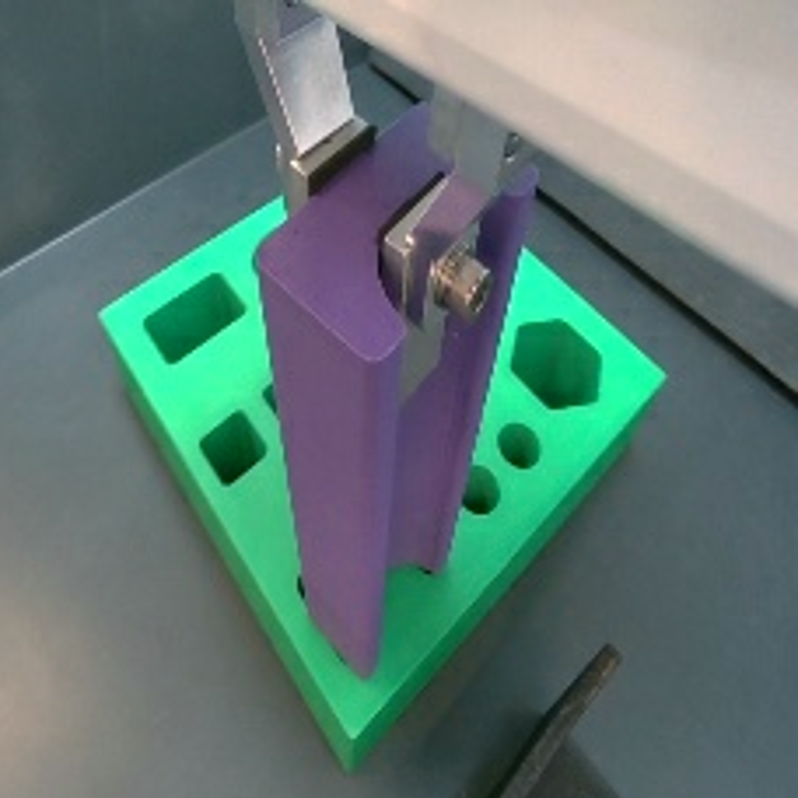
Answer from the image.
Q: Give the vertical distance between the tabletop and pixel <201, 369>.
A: 4.9 cm.
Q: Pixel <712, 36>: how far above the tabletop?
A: 24.5 cm.
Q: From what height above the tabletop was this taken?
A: 27.2 cm.
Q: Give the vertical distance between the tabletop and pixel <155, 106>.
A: 4.1 cm.
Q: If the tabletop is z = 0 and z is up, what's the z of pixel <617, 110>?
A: 23.7 cm.
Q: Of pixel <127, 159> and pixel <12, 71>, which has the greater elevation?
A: Pixel <12, 71>.
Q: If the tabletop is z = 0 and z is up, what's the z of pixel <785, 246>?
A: 23.4 cm.
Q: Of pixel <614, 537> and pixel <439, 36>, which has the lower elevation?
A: Pixel <614, 537>.
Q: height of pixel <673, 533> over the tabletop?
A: 0.0 cm.
